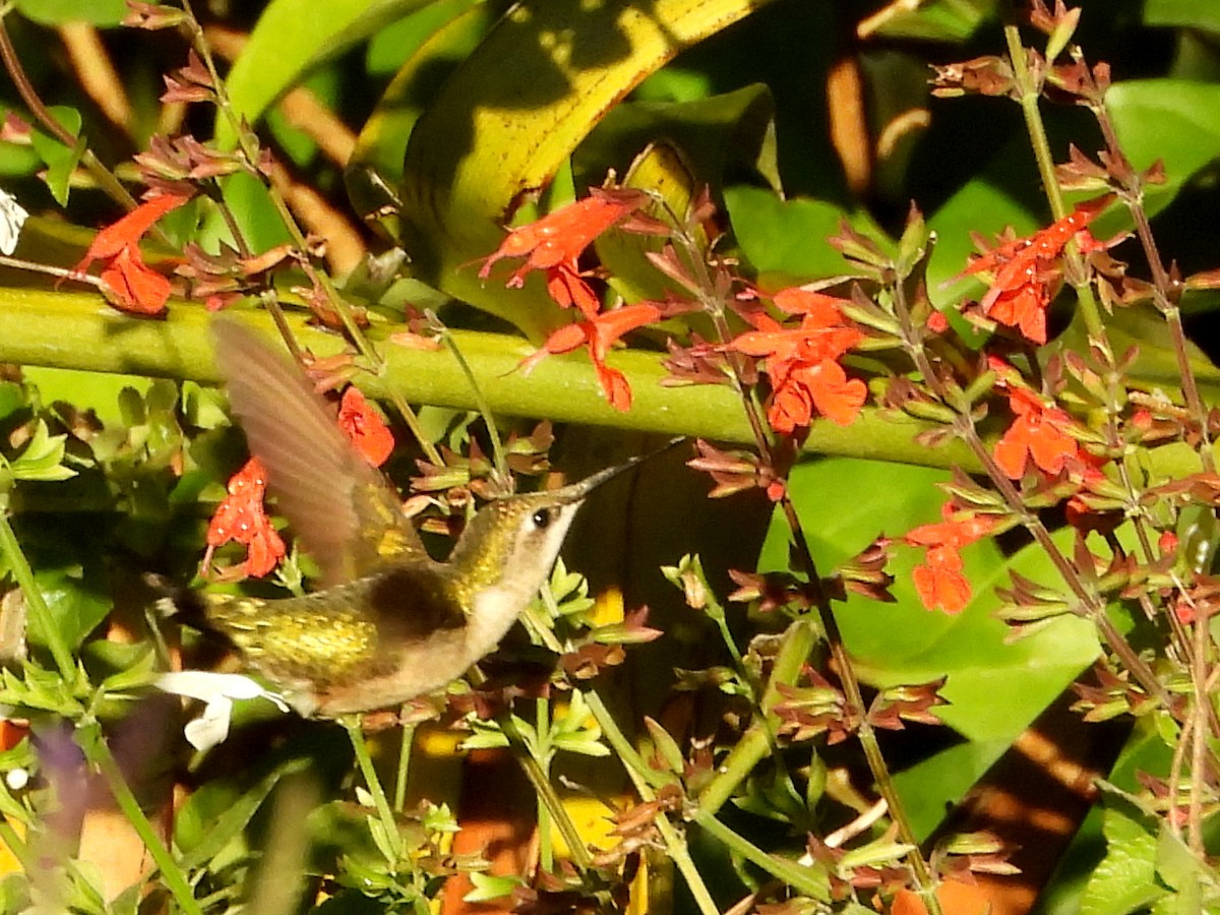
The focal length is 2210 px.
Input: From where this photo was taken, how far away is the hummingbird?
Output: 36.1 centimetres.
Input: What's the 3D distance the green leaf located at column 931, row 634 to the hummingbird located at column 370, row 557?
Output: 10.4 centimetres.
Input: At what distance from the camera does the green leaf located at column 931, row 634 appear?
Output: 39.6 centimetres.
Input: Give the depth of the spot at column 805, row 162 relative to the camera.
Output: 46.0 centimetres.
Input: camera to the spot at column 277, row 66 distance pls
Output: 40.0 centimetres.
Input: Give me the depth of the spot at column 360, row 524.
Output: 35.9 centimetres.
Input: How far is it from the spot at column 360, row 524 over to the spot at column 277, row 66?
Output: 9.4 centimetres.
